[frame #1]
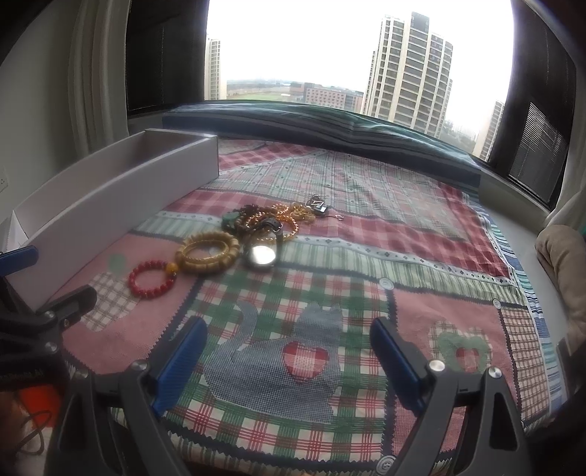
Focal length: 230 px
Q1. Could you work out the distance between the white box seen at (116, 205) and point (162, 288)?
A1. 15.0 cm.

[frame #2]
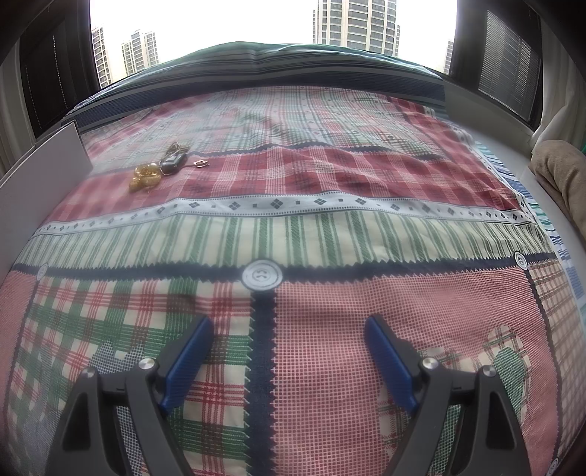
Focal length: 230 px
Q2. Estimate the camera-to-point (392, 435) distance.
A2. 7.0 cm.

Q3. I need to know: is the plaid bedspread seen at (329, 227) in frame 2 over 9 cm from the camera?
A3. Yes.

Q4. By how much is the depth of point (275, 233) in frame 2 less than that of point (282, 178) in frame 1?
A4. 37.3 cm.

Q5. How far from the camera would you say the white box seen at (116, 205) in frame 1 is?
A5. 26.6 cm.

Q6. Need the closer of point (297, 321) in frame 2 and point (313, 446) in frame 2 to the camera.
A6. Point (313, 446) in frame 2.

